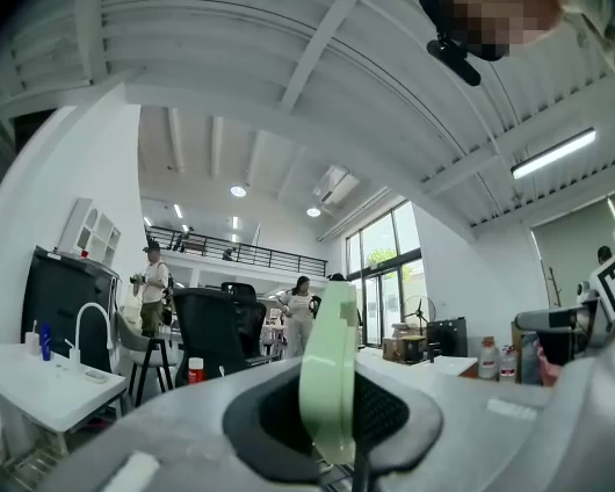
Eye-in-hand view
How far into the scene is the spot at (360,263), counting from the camera?

Roughly 6.10 m.

What's the 3D distance the spot at (383,254) to the spot at (267,216)?

Roughly 4.67 m.

distance from camera to the spot at (259,354)?

Roughly 1.27 m.

